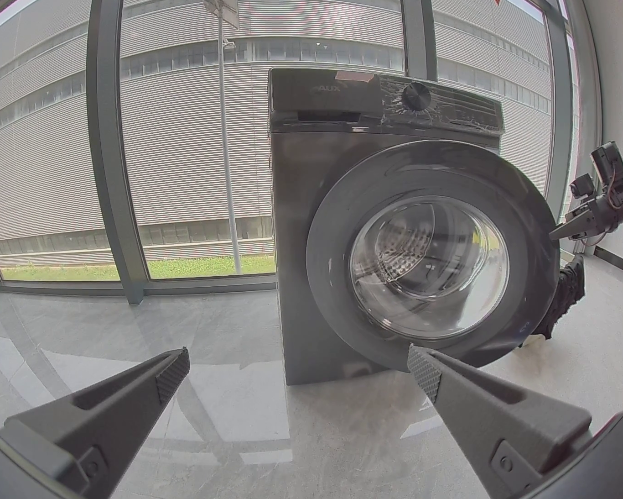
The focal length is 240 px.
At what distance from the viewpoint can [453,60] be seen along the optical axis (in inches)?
35.97

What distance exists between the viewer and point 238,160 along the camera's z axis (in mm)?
1000

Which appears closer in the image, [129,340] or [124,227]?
[129,340]

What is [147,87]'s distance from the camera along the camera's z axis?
77.6cm

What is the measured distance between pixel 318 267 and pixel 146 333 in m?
0.861

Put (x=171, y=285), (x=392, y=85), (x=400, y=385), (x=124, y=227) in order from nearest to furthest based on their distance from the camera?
(x=392, y=85) < (x=400, y=385) < (x=124, y=227) < (x=171, y=285)

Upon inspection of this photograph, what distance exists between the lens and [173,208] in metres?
1.027

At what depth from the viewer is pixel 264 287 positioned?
120.3cm

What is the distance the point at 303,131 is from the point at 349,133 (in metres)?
0.088

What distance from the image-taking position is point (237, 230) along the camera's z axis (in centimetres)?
113.1

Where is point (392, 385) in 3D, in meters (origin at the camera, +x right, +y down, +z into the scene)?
(0.261, 0.433, 0.688)

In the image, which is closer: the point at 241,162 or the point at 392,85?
the point at 392,85

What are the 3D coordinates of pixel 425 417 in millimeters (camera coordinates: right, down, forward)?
(333, 486, 571)

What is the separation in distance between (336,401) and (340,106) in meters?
0.758

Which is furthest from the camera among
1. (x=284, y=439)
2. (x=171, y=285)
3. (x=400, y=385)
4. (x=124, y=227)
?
(x=171, y=285)

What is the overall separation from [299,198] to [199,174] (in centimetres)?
77.5

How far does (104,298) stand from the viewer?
1.026 meters

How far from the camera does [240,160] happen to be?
100.0 centimetres

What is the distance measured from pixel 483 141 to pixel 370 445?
2.650ft

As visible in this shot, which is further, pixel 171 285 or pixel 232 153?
pixel 171 285

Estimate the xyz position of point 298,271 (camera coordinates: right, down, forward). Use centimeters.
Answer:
(-2.7, 4.8, 51.2)

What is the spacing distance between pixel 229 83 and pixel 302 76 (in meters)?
0.725

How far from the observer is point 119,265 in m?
0.919
